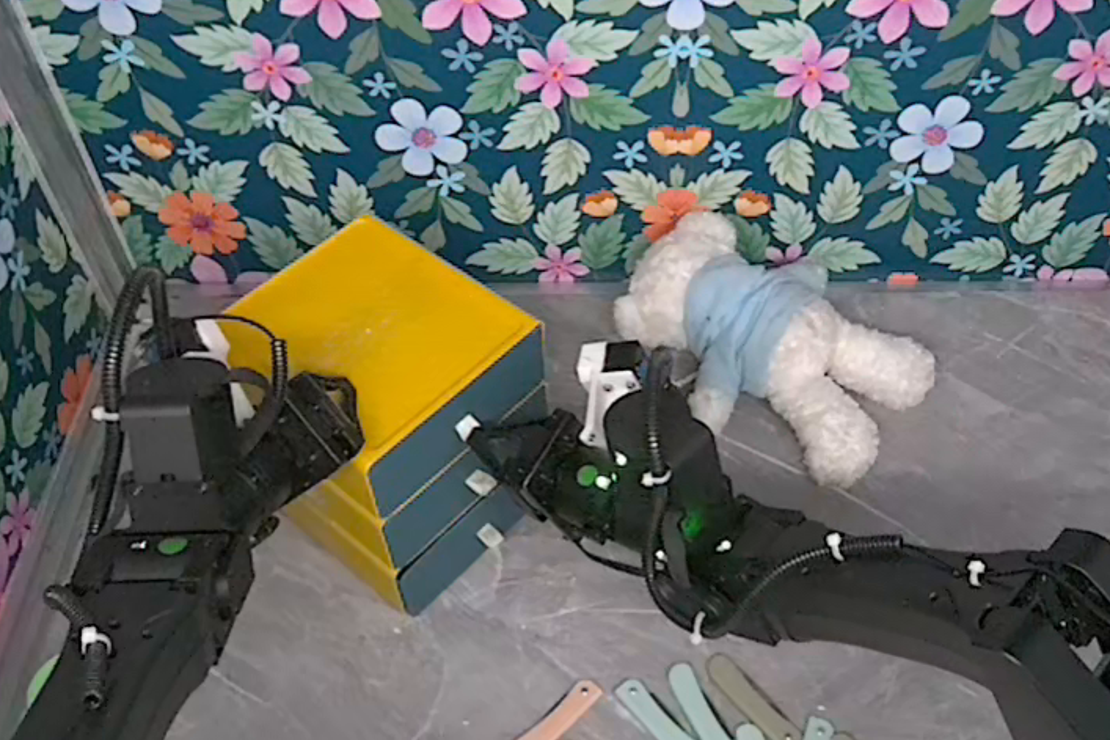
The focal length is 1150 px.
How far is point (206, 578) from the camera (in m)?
0.60
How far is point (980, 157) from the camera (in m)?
1.13
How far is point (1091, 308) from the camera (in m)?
1.21
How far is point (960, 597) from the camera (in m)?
0.58
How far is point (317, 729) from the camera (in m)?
0.92
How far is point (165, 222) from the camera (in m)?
1.20
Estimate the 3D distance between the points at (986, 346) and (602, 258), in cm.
41.0
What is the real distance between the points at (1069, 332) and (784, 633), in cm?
65.2
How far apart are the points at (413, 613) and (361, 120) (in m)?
0.46
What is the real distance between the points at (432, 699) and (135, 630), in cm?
40.8
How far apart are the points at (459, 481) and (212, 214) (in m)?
0.46
